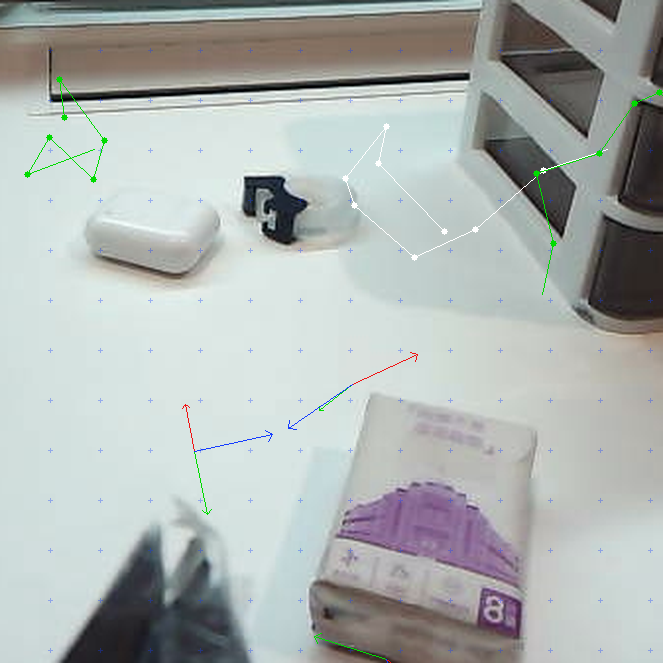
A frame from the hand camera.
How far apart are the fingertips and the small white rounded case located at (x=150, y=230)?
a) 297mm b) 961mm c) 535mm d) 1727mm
a
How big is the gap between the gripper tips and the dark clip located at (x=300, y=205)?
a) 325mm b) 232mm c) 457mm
a
